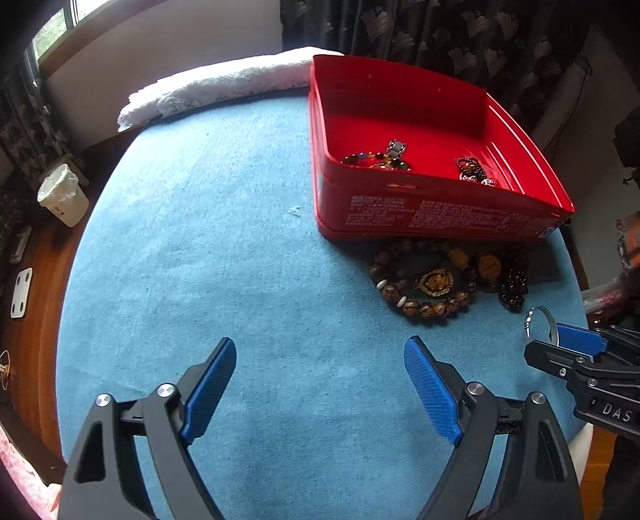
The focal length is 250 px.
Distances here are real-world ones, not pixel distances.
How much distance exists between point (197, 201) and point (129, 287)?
9.2 cm

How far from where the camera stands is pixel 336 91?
251 mm

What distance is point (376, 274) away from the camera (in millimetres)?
158

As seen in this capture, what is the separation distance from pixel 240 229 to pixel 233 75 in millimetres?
242

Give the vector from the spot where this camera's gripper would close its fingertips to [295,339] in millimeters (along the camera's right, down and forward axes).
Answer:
(-15, 6, 14)

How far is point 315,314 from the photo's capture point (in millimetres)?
152

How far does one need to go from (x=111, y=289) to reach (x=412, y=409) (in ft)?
0.787

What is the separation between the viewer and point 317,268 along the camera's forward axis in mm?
165

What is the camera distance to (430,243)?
168mm

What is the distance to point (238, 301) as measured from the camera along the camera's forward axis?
15.2 cm

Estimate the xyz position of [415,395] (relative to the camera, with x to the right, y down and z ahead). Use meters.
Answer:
(0.060, 0.078, 0.132)

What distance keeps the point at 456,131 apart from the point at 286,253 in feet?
0.966

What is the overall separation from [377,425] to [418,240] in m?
0.128

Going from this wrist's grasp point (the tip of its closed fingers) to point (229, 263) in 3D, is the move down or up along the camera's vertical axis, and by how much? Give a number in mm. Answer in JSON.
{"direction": "up", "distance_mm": 40}

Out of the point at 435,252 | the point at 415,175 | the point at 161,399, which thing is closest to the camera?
the point at 161,399

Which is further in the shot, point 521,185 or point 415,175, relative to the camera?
point 521,185

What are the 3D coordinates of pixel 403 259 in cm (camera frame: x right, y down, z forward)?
(6.0, -0.9, 16.9)

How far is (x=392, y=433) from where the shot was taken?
0.398 ft

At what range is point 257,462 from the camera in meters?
0.110

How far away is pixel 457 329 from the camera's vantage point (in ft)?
0.496

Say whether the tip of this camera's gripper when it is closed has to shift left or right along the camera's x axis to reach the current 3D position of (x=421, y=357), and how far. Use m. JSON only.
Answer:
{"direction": "right", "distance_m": 0.044}

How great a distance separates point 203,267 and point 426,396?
157mm

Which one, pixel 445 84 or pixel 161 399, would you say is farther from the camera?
pixel 445 84

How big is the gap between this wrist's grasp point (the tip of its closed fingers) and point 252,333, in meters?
0.044

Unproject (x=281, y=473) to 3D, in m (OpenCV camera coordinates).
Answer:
(-0.023, 0.119, 0.108)

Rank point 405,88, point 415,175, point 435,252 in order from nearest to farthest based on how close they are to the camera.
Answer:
1. point 415,175
2. point 435,252
3. point 405,88

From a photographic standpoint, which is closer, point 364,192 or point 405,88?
point 364,192
